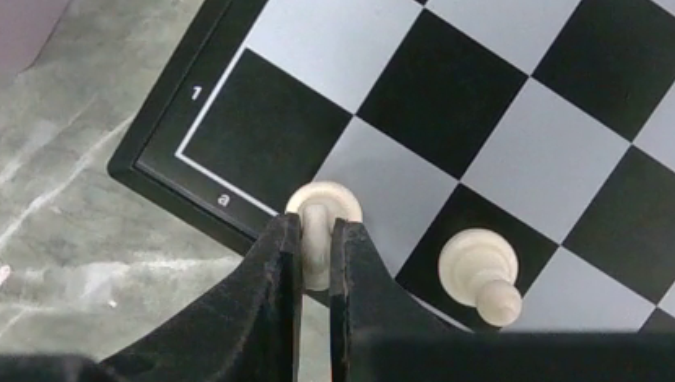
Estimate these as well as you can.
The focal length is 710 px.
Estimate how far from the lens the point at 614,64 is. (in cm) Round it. The camera is 17 cm from the point at 614,64.
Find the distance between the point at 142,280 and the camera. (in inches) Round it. Approximately 8 in.
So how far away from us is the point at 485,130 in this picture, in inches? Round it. It's 7 in away.
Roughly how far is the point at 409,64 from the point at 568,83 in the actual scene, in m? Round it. I get 0.04 m.
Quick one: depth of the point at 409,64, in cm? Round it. It's 17 cm away.
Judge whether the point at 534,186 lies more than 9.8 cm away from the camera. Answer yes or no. yes
